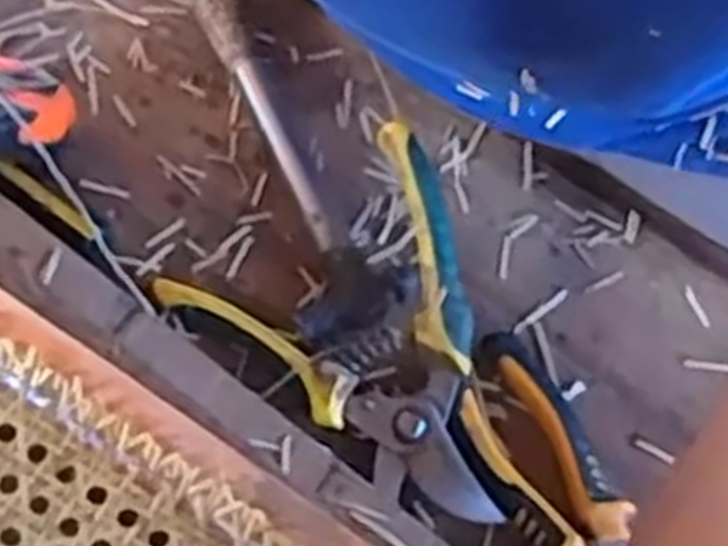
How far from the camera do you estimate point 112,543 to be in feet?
1.385

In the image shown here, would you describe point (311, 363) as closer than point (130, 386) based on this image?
No

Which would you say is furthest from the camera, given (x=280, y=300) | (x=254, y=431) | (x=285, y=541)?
(x=280, y=300)

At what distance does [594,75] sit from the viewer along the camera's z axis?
40.1cm

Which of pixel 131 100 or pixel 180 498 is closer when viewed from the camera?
pixel 180 498

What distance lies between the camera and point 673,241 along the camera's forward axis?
2.030ft

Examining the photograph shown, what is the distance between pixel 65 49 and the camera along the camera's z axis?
65.6 cm

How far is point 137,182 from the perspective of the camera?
0.625 meters

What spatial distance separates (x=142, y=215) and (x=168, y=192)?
0.058 feet

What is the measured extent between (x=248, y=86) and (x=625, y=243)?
0.204m

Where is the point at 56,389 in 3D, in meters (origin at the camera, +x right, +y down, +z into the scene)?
(-0.110, 0.042, 0.446)

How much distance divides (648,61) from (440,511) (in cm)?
24.7

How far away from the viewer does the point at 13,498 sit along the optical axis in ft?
1.399

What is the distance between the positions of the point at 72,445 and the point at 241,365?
141 millimetres

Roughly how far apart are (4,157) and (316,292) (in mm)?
158

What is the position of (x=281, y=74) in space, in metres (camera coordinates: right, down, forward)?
(-0.042, -0.102, 0.648)

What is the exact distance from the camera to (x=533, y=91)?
429mm

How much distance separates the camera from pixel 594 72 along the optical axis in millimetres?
400

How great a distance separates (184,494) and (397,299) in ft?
0.591

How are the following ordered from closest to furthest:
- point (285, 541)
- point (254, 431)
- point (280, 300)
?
point (285, 541) → point (254, 431) → point (280, 300)

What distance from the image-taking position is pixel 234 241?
60.8 cm

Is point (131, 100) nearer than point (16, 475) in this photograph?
No

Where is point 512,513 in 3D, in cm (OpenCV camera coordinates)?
(6.4, 10.3, 53.2)
